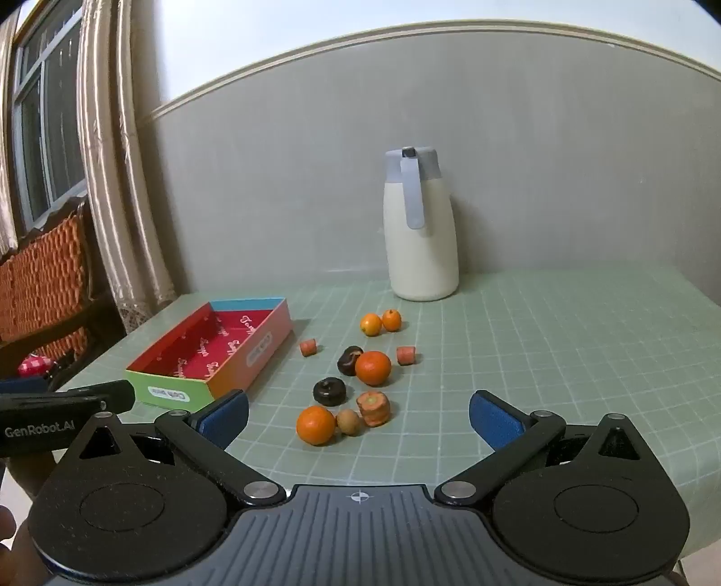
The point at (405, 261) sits 56 cm from the camera.
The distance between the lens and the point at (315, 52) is 57 cm.
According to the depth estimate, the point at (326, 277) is 78 cm from the camera.
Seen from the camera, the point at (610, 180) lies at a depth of 53 cm.
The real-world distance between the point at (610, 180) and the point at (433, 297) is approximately 48 cm.
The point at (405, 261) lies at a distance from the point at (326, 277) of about 26 cm.
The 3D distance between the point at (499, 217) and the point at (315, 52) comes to 53 cm.
